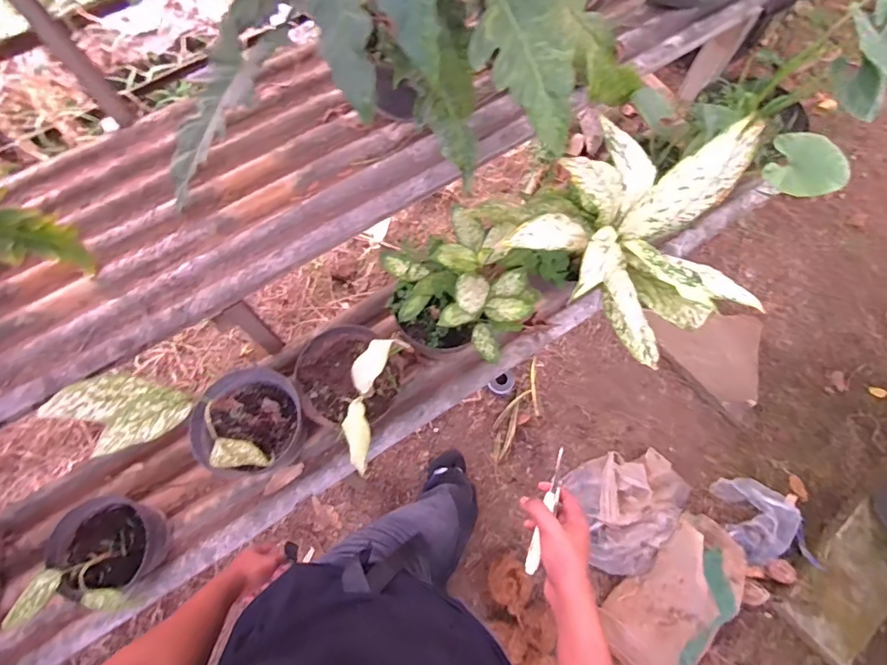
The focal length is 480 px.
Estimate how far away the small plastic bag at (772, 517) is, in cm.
143.2
